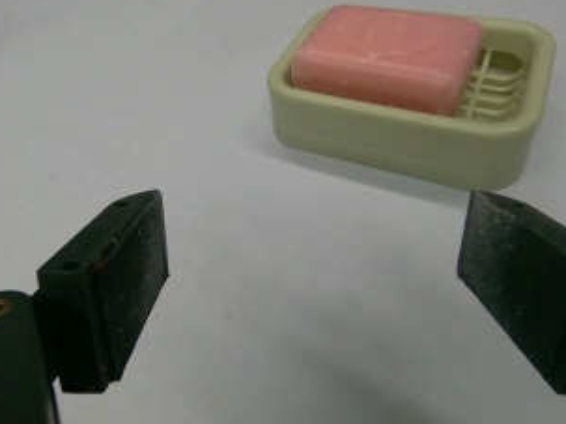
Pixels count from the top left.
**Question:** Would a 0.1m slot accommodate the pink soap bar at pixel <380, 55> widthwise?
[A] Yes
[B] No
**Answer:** A

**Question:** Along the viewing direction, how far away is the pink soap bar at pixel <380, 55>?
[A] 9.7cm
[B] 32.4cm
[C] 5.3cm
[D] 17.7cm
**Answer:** D

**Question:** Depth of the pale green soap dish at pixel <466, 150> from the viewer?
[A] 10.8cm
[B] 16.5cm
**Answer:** B

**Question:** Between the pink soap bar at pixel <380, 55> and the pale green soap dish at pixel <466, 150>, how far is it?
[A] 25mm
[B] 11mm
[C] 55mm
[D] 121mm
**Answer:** C

